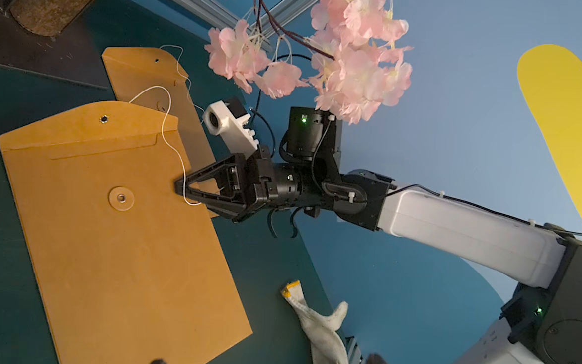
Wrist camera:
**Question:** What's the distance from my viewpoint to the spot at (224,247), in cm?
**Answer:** 49.6

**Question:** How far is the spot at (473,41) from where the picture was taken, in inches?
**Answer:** 26.3

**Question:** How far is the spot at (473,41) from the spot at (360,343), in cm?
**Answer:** 64.7

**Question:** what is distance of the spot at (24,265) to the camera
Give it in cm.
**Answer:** 25.3

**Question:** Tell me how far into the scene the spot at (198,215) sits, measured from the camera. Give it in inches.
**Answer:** 18.0

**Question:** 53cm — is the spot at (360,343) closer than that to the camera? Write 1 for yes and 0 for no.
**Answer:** 0

